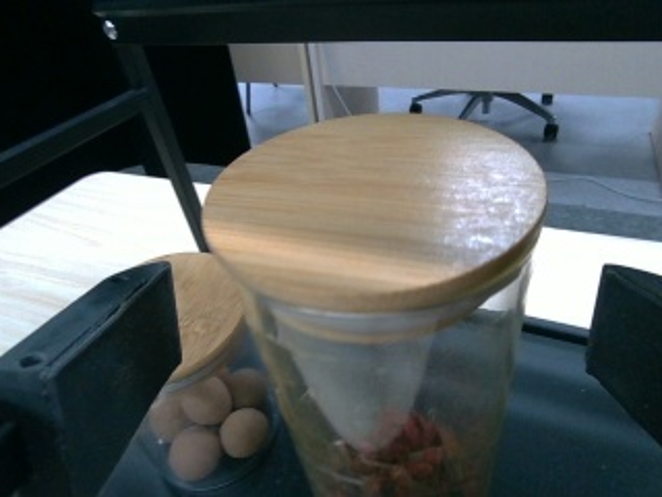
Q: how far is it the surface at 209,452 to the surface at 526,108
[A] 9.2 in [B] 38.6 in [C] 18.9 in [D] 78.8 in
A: D
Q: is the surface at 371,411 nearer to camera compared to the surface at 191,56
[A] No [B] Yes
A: B
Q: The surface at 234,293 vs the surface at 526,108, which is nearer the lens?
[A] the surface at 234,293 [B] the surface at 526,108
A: A
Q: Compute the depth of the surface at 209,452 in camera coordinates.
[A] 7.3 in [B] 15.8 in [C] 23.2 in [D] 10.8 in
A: A
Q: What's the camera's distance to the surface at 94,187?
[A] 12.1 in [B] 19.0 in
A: B
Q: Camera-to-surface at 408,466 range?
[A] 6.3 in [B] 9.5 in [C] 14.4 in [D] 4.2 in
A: D
